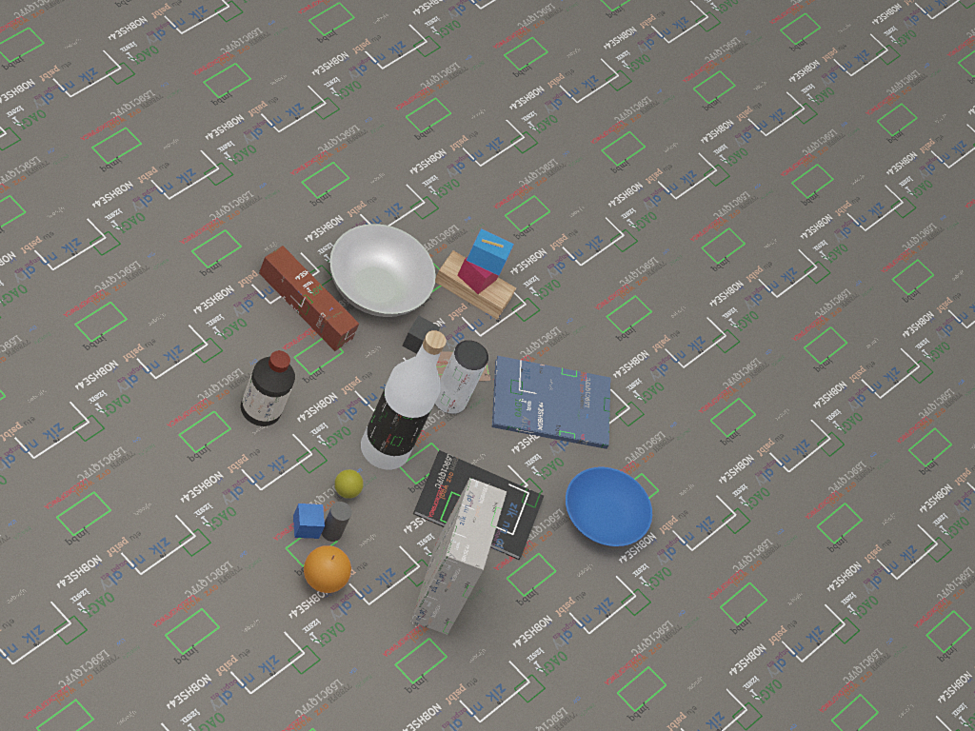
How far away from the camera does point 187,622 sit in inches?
160.66

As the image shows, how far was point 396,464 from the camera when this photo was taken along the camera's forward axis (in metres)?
4.30

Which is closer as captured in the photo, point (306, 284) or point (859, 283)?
point (306, 284)

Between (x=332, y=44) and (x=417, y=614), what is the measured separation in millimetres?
1065

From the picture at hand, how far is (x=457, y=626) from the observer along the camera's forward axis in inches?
165.23

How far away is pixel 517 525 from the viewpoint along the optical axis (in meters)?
4.31

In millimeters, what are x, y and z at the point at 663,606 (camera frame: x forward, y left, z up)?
(4312, -263, -361)

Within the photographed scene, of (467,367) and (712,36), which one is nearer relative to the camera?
(467,367)

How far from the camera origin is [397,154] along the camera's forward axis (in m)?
4.64

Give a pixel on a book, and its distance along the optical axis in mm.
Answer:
(551, 402), 4446 mm

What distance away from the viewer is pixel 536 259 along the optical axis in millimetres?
4603

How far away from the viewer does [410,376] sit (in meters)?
4.14

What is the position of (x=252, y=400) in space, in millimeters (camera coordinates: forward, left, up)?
(4250, 346, -51)

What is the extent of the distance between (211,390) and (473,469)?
16.15 inches

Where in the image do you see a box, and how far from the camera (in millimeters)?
(308, 298), 4385 millimeters

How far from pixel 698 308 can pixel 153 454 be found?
37.59 inches

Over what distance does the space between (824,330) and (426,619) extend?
36.35 inches

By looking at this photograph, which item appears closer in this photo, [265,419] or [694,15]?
[265,419]

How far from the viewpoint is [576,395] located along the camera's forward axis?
14.649 ft
